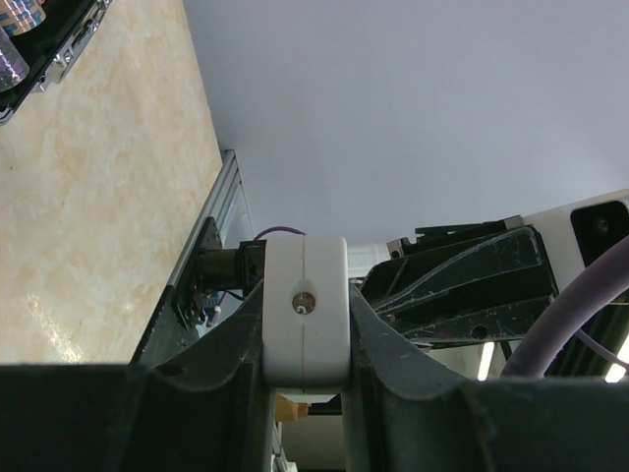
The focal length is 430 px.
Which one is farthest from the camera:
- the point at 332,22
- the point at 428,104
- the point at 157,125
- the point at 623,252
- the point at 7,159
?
the point at 428,104

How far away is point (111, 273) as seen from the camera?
0.42 metres

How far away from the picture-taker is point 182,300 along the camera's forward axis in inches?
22.33

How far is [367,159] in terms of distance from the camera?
0.85 metres

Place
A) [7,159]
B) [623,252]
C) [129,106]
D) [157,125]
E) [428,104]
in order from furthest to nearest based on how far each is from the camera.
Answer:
[428,104]
[157,125]
[129,106]
[7,159]
[623,252]

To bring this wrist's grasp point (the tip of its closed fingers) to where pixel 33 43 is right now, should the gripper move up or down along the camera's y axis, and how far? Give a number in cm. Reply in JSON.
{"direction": "up", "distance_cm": 14.9}

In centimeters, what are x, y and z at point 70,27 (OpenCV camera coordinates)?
(-18.1, -15.5, 30.8)

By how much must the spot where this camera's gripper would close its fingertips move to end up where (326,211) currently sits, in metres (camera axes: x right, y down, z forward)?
(0.029, -0.072, 0.789)

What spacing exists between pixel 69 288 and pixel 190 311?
0.763 feet

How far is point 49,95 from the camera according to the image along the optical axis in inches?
13.51

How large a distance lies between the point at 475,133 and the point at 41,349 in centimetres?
76.3

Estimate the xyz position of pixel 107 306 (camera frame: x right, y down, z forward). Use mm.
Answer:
(-204, 69, 412)

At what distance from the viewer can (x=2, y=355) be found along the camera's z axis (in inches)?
11.23

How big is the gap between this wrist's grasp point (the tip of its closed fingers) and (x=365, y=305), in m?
0.04

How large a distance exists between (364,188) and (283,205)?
0.588ft

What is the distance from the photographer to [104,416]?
1.26 inches

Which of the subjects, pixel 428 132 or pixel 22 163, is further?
pixel 428 132

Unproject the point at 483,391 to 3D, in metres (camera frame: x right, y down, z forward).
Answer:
(0.014, 0.013, 0.036)

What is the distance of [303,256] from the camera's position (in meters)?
0.10

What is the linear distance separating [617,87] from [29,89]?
871 mm

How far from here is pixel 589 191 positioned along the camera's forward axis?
0.87 m

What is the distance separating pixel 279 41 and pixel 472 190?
480mm

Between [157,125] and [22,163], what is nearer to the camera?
[22,163]

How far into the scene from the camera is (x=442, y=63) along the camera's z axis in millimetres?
735

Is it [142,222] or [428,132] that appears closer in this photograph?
[142,222]

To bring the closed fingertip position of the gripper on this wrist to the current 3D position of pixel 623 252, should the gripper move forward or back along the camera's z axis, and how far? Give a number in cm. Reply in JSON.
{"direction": "back", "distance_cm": 5.9}

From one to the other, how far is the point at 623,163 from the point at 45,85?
95.6 cm
